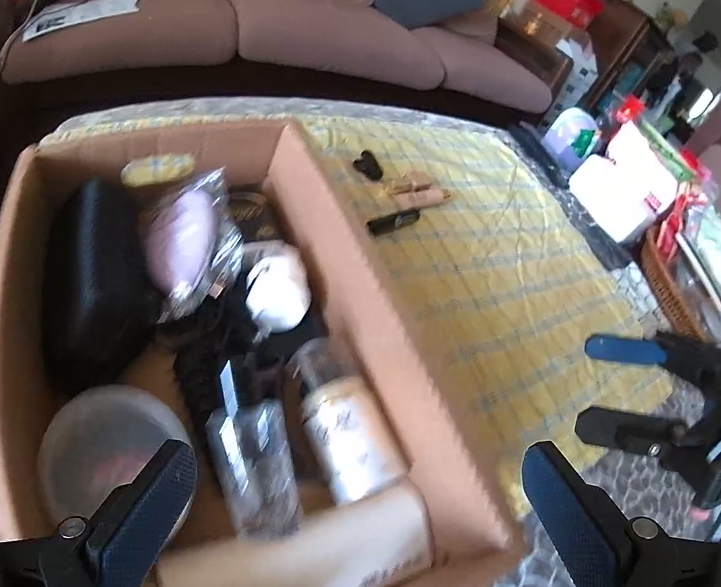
Query: In this picture, how far from the camera is pixel (137,66)?
Result: about 0.69 meters
Query: How long would a straight line from pixel (420,544) to pixel (529,38) be?
Result: about 1.91 meters
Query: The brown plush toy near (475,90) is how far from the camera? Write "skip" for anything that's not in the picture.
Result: skip
